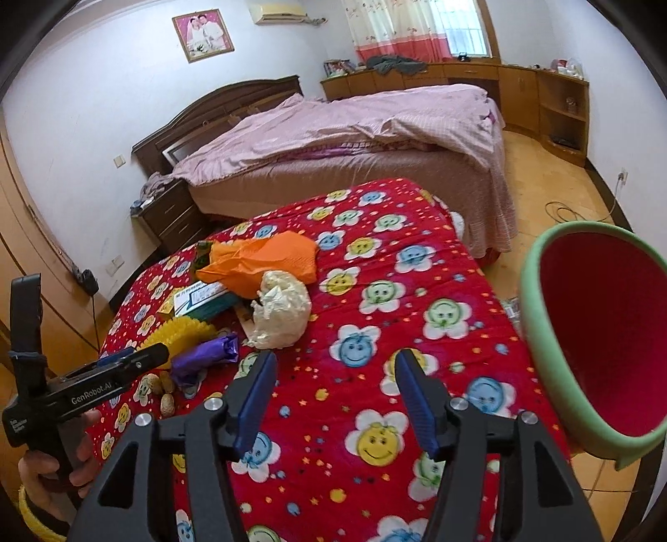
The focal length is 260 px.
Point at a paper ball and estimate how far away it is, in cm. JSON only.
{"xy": [282, 309], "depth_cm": 18.3}
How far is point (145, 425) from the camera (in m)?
0.057
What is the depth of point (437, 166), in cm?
66.3
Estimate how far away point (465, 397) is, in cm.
13.8
